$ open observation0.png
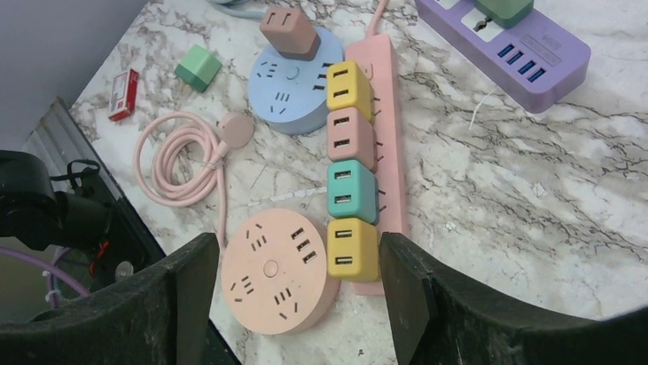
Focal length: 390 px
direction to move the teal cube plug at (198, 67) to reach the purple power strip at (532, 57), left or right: right
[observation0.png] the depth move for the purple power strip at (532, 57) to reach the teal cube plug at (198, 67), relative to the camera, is farther
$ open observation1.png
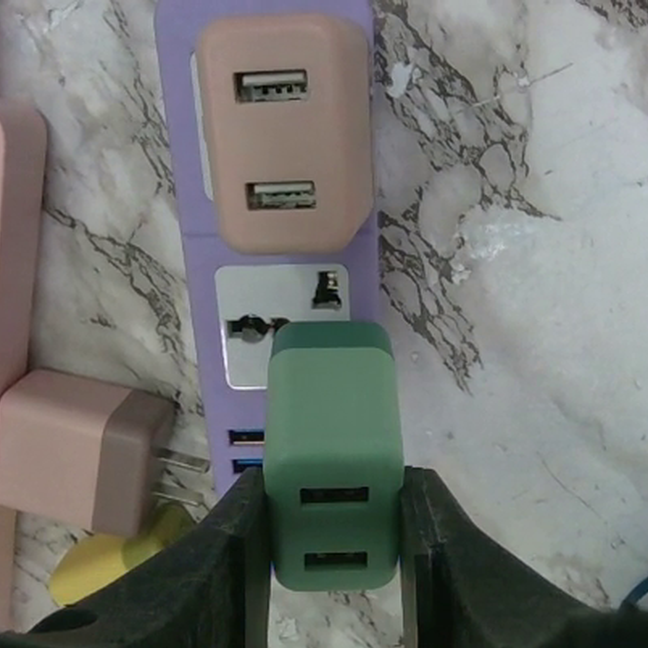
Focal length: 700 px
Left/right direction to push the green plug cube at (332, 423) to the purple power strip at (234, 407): left.
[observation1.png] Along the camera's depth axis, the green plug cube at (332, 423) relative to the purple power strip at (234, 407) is closer.
